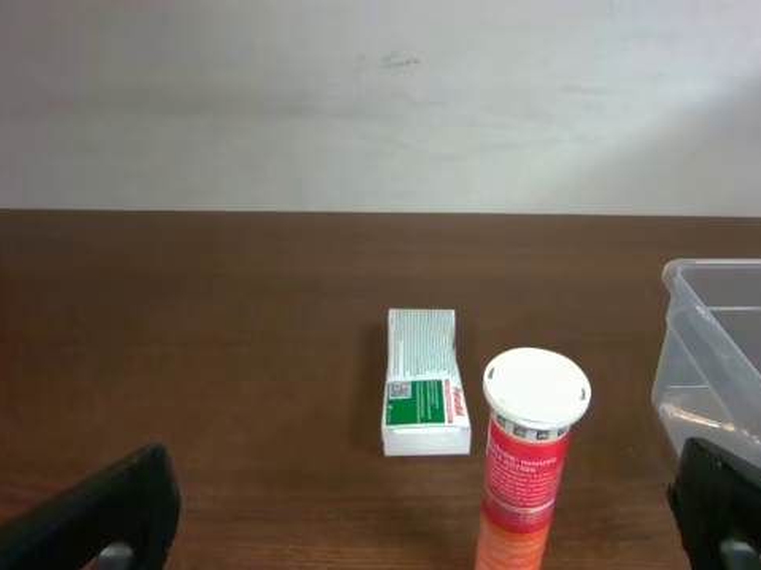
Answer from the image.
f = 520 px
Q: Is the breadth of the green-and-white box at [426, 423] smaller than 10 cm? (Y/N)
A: Y
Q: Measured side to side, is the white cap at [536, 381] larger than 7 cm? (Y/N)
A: N
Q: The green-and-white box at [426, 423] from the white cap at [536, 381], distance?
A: about 14.4 cm
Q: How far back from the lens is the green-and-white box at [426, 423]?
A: about 29.5 cm
